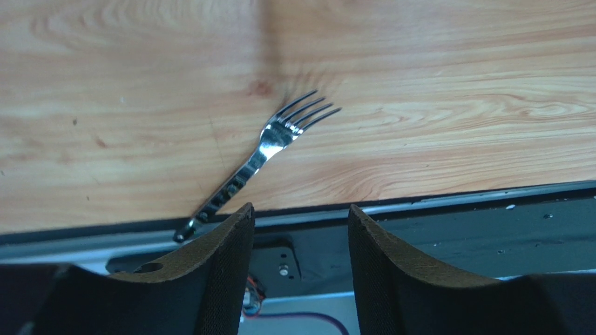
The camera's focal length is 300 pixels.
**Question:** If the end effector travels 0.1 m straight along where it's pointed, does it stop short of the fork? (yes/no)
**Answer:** No.

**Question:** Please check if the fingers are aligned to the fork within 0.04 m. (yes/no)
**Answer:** Yes.

